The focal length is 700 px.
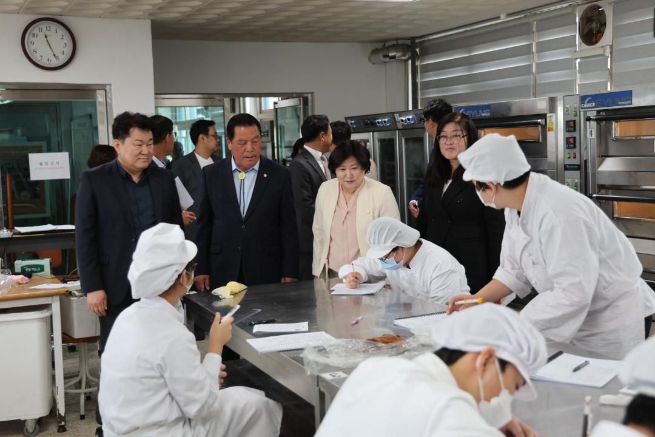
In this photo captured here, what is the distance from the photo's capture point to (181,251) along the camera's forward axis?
2.26 m

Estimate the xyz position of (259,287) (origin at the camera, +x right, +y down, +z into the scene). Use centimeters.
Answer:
(-34, 35, 354)

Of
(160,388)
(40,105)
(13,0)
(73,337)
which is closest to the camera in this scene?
(160,388)

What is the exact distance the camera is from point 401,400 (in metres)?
1.25

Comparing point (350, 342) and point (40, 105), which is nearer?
point (350, 342)

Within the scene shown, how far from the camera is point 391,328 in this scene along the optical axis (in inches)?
103

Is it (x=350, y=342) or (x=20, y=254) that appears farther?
(x=20, y=254)

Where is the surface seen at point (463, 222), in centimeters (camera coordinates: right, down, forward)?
(70, 2, 363)

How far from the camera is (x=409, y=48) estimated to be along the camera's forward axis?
26.1 feet

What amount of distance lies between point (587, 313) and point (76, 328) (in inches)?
113

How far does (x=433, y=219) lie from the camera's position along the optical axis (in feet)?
12.5

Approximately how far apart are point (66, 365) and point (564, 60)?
4829 mm

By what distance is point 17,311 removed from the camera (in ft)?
13.5

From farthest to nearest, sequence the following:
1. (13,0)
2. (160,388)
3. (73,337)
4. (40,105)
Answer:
(40,105) > (13,0) > (73,337) > (160,388)

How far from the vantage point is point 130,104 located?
6.21 meters

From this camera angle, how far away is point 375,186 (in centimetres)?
388

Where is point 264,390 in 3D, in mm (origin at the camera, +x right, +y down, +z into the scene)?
(-283, 768, 3139)

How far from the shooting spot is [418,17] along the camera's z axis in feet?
22.1

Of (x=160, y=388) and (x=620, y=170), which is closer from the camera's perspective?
(x=160, y=388)

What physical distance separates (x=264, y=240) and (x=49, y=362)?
1.36 metres

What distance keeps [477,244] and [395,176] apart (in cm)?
333

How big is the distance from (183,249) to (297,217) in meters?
2.28

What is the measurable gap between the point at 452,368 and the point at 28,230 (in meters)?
4.94
